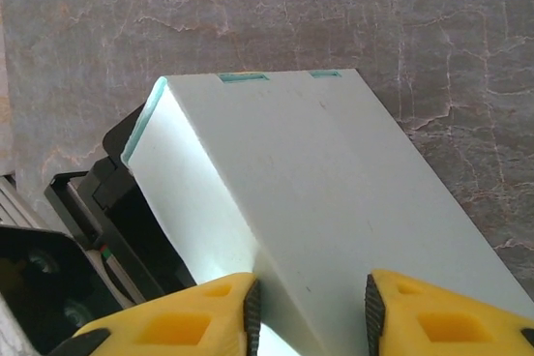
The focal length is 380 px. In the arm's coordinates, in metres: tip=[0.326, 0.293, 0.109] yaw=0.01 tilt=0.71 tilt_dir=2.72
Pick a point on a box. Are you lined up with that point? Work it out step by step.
Box: at (318, 167)
Where the gripper would land if lowered vertically: (315, 287)
Offset right in the image ≈ -0.016 m
Offset up in the image ≈ 0.024 m
Image right, in the arm's axes = (cos(yaw), sin(yaw)) = (cos(0.01), sin(0.01)) = (1.000, 0.010)
Image up, in the arm's axes = (-sin(yaw), cos(yaw)) = (-0.010, 1.000)
Move = offset right × image right + offset up × image up = -0.016 × (1.000, 0.010) + 0.024 × (-0.010, 1.000) = (-0.016, 0.024) m
New position = tip + move = (0.326, 0.293) + (-0.016, 0.024) = (0.310, 0.317) m
Distance to move = √((-0.016)² + 0.024²) = 0.029 m
Lined up (within 0.02 m)? 0.029 ≥ 0.02, so no
